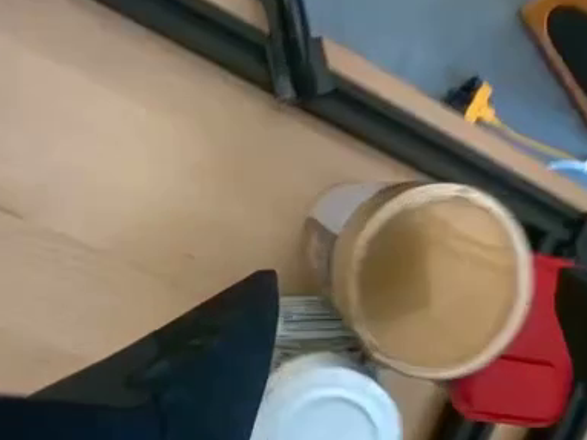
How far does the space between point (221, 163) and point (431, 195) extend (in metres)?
0.125

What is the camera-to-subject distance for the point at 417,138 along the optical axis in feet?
0.770

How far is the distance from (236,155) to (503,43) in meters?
1.117

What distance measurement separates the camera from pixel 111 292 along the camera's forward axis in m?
0.240

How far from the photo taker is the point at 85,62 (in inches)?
9.09

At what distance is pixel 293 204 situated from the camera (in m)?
0.245

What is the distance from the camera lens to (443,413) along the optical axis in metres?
0.261

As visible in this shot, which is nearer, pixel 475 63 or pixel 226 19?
pixel 226 19

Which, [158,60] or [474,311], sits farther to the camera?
[158,60]

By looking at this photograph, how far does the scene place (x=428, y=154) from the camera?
236 mm

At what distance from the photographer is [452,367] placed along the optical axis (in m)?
0.143

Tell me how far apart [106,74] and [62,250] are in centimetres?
8.0

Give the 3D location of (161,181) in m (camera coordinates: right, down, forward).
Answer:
(-0.059, -0.018, 0.238)

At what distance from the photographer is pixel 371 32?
1.108 meters

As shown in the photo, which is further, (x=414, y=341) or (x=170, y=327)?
(x=414, y=341)

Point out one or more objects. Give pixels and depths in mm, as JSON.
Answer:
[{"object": "white-lidded jar", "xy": [327, 419], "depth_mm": 148}, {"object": "red packet", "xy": [527, 374], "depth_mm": 177}, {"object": "tan-topped cylinder", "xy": [436, 276], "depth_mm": 144}]

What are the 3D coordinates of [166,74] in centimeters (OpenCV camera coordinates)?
(-5.6, -6.6, 23.5)

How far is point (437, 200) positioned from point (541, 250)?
0.129 metres
